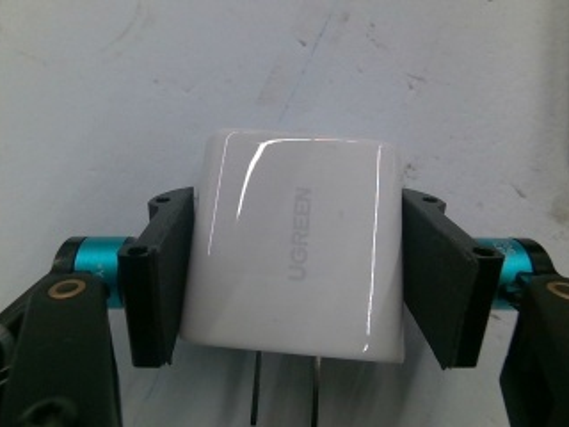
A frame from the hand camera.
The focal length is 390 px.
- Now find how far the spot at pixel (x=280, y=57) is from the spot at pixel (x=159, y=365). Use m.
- 0.103 metres
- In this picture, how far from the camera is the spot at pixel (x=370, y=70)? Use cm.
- 13.0 centimetres
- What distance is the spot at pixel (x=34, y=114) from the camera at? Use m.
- 0.118 metres
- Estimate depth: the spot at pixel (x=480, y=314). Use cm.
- 6.8 centimetres
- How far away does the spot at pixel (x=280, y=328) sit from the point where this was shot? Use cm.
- 7.1 centimetres
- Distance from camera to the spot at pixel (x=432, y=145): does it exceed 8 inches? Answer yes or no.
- No
